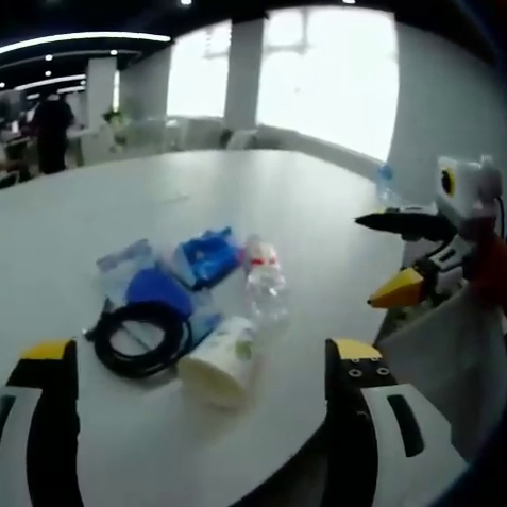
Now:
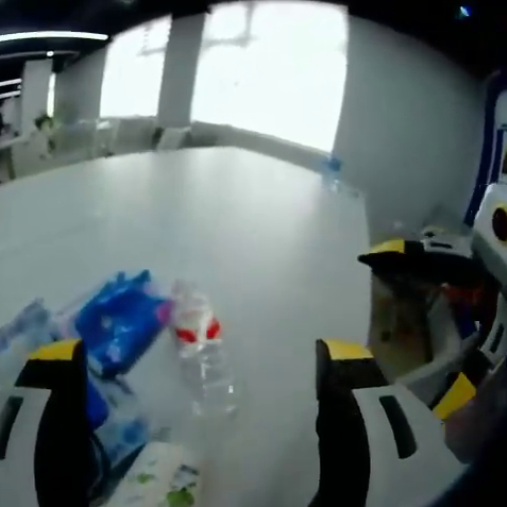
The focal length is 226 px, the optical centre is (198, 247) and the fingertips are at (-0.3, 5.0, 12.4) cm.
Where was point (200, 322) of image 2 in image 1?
[266, 255]
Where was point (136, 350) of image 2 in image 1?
[218, 276]
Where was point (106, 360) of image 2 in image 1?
[198, 276]
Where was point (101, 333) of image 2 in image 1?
[196, 260]
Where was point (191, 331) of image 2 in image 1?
[260, 258]
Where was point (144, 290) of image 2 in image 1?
[226, 240]
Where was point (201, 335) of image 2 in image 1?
[267, 261]
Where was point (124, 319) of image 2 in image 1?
[212, 255]
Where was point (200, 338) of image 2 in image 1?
[266, 263]
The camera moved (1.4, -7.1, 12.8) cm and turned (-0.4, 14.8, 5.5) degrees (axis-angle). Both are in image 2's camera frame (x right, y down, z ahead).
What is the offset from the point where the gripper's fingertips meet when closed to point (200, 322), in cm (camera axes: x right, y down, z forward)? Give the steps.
In image 1: (266, 255)
Lens distortion: small
With the camera's turn undone = (266, 255) rotated by (0.4, -14.8, -5.5) degrees = (206, 250)
Parallax in y = 250 - 322 = -72 px
Pixels from centre = 250 - 247 = 3 px
Depth = (focal length × move down - pixels from centre × move ahead) / parallax = (226 × (-7.1) - 3 × 12.8) / (-72) = (-1604.6 - 38.4) / (-72) = -1643 / (-72) = 22.8 cm
Right of the camera ≈ 0.1 cm
Down from the camera ≈ 7.9 cm
From the fingertips = (right, down, depth) - fingertips = (0.1, 7.9, 22.8) - (-0.3, 5.0, 12.4) = (0.4, 2.9, 10.4) cm
Is that point where the fingertips would close? no
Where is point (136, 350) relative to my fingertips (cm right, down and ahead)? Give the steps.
In image 1: (218, 276)
Lens distortion: too large to triangulate
Estimated depth ≈ 22.7 cm
Right of the camera ≈ -7.0 cm
Down from the camera ≈ 11.5 cm
From the fingertips = (right, down, depth) - fingertips = (-7.0, 11.5, 22.7) - (-0.3, 5.0, 12.4) = (-6.7, 6.5, 10.3) cm
Is that point where the fingertips would close? no
